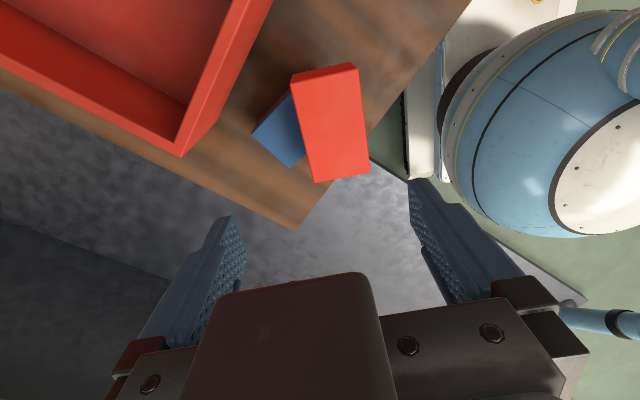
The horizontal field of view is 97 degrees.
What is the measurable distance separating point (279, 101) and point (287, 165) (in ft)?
0.236

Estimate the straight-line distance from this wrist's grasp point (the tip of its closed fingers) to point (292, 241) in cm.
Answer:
132.6

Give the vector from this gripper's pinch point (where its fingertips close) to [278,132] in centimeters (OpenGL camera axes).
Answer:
(-4.8, 8.5, -15.6)

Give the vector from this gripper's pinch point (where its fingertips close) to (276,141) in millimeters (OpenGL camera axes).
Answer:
(-51, 77, -162)

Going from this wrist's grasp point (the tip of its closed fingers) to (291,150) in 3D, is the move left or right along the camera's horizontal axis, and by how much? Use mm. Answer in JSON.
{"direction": "left", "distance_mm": 34}

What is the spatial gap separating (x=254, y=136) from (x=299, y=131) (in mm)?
51

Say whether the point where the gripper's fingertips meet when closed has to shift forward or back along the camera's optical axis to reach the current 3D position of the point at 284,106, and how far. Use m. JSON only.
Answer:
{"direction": "forward", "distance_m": 0.142}

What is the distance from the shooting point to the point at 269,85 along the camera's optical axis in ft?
1.084

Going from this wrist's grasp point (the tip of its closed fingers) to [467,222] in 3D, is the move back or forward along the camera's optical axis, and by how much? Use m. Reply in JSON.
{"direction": "back", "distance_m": 0.051}

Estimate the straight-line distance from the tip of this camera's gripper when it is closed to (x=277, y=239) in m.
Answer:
1.324

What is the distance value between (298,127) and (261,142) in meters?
0.046

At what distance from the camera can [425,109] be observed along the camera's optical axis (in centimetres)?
104.7

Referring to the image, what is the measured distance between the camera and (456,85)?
885 mm

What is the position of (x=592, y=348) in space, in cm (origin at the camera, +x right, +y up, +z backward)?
(212.3, -115.7, -220.4)

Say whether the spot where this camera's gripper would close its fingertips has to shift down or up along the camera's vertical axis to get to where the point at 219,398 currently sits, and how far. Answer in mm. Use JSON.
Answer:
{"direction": "down", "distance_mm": 17}

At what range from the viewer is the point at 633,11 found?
482mm

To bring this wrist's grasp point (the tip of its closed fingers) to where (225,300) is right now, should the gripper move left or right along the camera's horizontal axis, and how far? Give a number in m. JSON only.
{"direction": "left", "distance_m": 0.020}

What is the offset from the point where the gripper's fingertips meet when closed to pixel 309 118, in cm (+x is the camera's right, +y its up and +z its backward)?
(-1.1, 8.5, -10.0)

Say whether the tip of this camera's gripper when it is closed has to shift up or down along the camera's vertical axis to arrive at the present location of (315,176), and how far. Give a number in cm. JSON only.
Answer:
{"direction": "up", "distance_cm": 3.4}

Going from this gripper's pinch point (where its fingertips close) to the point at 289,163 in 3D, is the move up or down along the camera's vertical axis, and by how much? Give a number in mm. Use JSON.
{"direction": "up", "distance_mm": 54}
